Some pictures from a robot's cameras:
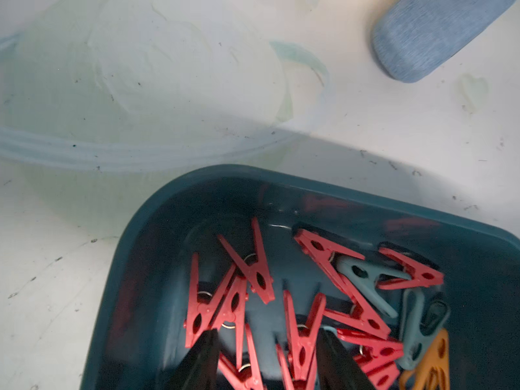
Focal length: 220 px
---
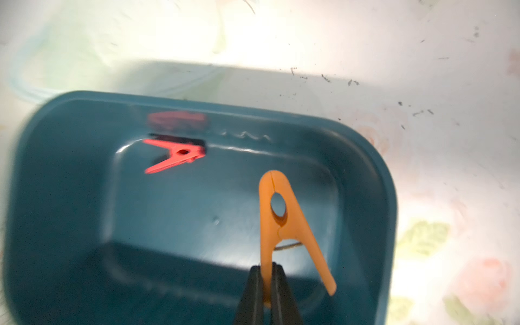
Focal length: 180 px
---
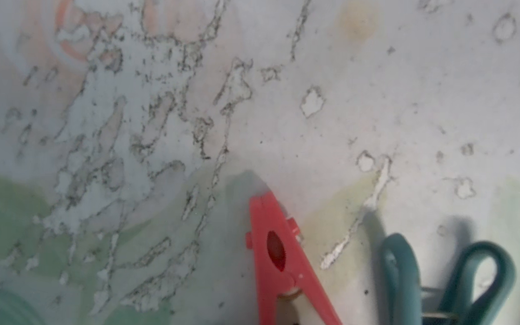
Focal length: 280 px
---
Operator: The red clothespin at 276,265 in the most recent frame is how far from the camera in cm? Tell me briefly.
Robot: 8.7 centimetres.
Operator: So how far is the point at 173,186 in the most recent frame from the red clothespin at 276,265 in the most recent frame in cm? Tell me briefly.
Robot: Roughly 4.0 centimetres in a straight line.
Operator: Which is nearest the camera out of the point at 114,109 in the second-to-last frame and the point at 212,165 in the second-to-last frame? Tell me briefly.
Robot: Going with the point at 114,109 in the second-to-last frame.
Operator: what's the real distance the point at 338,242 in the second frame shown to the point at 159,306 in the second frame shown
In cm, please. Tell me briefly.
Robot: About 17.0 centimetres, straight-line.
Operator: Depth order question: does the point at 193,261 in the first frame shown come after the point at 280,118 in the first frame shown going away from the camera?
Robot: no
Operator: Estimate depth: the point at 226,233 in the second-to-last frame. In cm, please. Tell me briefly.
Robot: Roughly 17.8 centimetres.
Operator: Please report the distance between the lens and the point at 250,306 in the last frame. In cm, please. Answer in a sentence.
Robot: It's 9.3 centimetres away.
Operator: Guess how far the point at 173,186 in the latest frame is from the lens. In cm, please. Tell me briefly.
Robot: About 9.1 centimetres from the camera.
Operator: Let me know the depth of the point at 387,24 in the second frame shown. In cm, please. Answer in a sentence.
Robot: It's about 17.2 centimetres away.
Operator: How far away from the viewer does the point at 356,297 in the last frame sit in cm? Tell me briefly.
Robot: Estimated at 9.3 centimetres.
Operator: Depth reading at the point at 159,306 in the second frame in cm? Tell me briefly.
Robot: Close to 16.1 centimetres.
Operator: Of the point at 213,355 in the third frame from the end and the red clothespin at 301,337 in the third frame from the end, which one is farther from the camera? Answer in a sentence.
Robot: The red clothespin at 301,337 in the third frame from the end lies farther out.
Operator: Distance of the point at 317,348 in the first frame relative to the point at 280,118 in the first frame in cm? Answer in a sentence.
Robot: That's roughly 15.1 centimetres.
